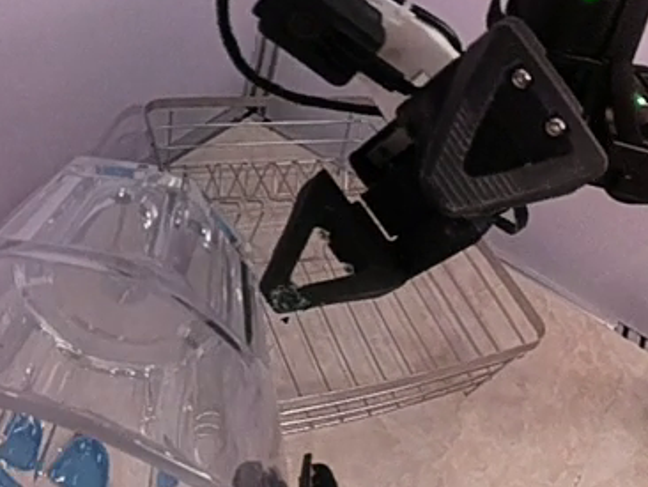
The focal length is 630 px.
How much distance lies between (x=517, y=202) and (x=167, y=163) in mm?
659

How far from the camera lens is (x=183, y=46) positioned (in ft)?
2.394

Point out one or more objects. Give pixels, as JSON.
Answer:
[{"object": "glass", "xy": [57, 339]}]

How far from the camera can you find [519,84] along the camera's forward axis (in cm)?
20.8

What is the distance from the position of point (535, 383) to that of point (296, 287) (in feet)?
1.639

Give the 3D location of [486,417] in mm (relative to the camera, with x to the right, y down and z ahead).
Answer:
(168, 180, 620)

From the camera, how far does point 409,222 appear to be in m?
0.286

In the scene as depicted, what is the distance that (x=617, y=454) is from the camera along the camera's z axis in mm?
619

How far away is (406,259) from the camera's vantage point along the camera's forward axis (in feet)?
0.946

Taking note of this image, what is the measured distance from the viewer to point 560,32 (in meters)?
0.281

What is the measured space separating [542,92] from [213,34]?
641 mm

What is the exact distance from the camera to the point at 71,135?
2.093 feet

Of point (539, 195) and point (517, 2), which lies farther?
point (517, 2)

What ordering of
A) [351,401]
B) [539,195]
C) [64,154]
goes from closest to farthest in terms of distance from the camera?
[539,195] < [351,401] < [64,154]

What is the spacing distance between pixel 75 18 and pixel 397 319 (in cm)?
46.4

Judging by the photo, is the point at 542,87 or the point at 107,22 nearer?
the point at 542,87

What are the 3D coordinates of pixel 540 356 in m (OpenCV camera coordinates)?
(0.254, 0.135, 0.700)

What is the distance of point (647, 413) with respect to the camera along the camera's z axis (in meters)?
0.670
